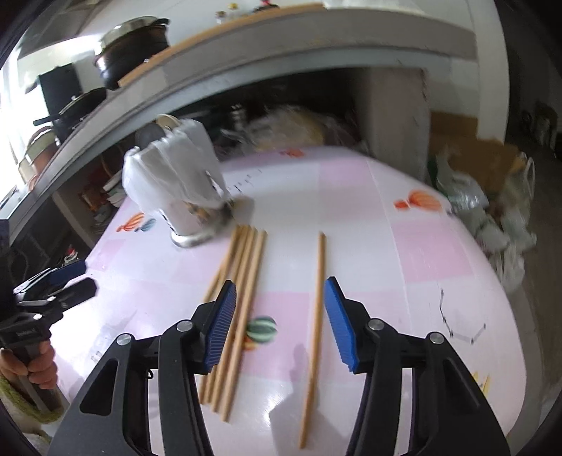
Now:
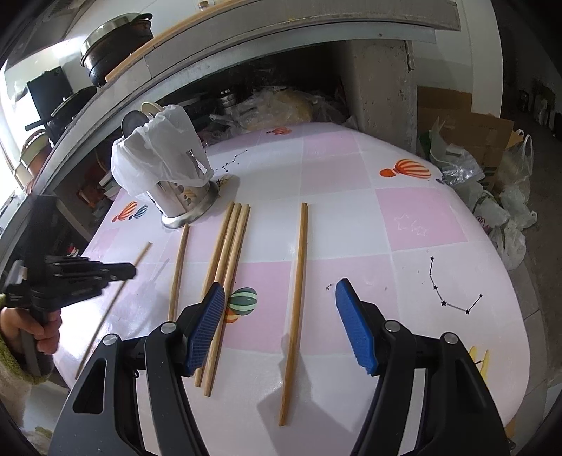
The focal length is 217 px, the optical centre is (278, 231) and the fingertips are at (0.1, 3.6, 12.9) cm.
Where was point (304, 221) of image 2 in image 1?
[322, 252]
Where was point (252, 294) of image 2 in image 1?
[271, 323]
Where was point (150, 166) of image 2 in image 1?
[165, 183]
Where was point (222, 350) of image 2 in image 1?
[240, 378]
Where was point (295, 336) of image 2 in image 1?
[315, 368]
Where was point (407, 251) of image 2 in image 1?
[420, 284]
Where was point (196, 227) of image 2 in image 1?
[210, 249]
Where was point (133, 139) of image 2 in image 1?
[150, 154]
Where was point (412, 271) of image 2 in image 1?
[423, 304]
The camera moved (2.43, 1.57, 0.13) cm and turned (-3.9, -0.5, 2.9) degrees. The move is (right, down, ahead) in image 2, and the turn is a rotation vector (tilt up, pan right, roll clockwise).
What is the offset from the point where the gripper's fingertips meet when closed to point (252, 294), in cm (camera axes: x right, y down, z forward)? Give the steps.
Match in image 1: (271, 323)
Lens distortion: small
With the camera's turn undone = (271, 323) rotated by (3.9, 0.5, -2.9) degrees = (277, 306)
Parallax in x = 277 - 252 = 25 px
Pixels from centre = 277 - 278 = -1 px
Depth = (focal length * move right - pixels from centre * move ahead) / parallax = (217 * 2.43 - (-1) * 0.13) / 25 = (527.31 - (-0.13)) / 25 = 527.44 / 25 = 21.1 cm
Right of the camera ~ -2.6 cm
Down from the camera ~ 6.3 cm
Offset = (right, down, depth) - fingertips = (-2.6, 6.3, 21.1) - (0.1, 3.6, 12.9) = (-2.7, 2.7, 8.2) cm
Would the fingertips close on that exact spot? no
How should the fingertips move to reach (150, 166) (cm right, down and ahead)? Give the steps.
Match in image 1: (165, 183)
Lens distortion: too large to triangulate
Estimated depth ~ 23.5 cm
Right of the camera ~ -16.6 cm
Down from the camera ~ -8.4 cm
Offset = (right, down, depth) - fingertips = (-16.6, -8.4, 23.5) - (0.1, 3.6, 12.9) = (-16.7, -12.0, 10.6) cm
Would the fingertips close on that exact spot? no
